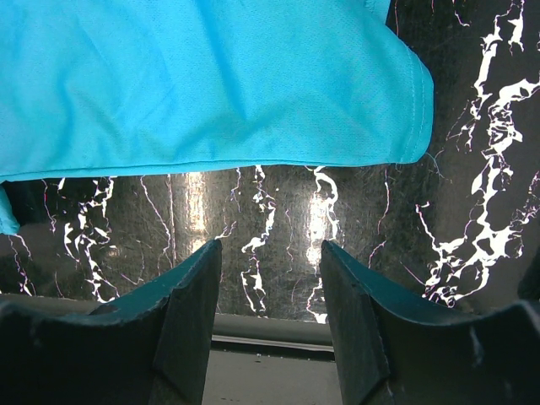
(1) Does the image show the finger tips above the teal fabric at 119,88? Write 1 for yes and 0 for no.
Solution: 0
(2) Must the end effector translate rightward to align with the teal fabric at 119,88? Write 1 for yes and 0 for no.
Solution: 0
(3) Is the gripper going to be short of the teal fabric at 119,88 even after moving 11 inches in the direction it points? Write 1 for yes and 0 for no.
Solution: 0
